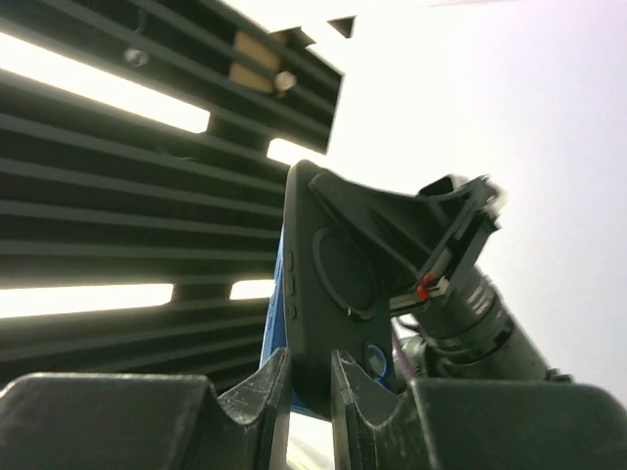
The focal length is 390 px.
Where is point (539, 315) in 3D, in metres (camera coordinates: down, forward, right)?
(0.137, 0.636, 0.379)

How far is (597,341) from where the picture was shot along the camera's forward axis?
1.937 ft

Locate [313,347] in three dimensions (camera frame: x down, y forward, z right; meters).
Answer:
(0.044, 0.150, 0.001)

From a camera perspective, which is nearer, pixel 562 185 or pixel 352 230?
pixel 352 230

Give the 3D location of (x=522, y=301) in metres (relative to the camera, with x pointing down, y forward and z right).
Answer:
(0.114, 0.650, 0.359)

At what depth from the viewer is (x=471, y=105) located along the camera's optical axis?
2.255 ft

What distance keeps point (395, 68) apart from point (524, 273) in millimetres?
461

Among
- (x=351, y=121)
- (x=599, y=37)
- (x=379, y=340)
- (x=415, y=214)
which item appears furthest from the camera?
(x=351, y=121)

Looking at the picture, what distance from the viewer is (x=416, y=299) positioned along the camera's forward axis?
238mm

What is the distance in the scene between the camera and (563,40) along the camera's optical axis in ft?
2.014

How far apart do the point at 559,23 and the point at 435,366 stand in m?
0.636

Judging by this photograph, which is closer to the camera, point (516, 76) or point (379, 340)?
point (379, 340)

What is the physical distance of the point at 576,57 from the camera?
0.605 metres

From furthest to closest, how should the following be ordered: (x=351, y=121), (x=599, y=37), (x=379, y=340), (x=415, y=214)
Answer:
(x=351, y=121) > (x=599, y=37) > (x=415, y=214) > (x=379, y=340)

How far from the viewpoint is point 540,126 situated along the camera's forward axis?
0.634 m

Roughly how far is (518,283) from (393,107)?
407mm

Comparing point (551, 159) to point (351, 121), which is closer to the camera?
point (551, 159)

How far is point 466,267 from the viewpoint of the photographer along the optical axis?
0.240 m

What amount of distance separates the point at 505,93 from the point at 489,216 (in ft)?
1.698

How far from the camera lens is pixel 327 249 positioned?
0.637 ft

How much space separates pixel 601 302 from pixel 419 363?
475mm

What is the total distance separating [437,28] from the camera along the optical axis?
2.357 ft

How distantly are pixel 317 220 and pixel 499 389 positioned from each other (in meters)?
0.167
